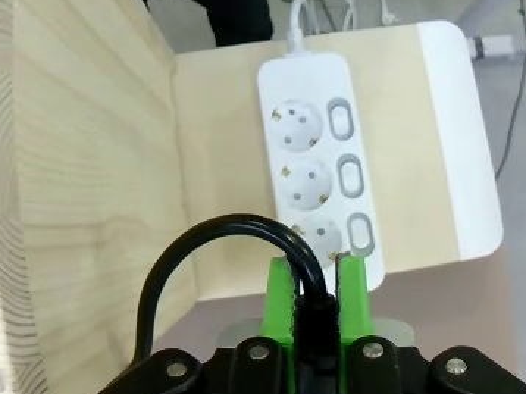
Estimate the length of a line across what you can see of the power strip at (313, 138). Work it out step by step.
True span ≈ 15.1 cm
Edges: (298, 52), (334, 258)
Span in pixels = √((334 - 298)² + (258 - 52)²) = 209 px
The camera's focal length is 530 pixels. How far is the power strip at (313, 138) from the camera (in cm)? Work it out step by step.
Depth = focal length × true span / span in pixels = 530 × 15.1 / 209 = 38.3 cm
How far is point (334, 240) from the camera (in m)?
0.369
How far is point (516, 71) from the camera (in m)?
1.439
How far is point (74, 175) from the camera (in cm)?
18.3
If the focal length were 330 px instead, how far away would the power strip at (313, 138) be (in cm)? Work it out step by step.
Depth = focal length × true span / span in pixels = 330 × 15.1 / 209 = 23.8 cm
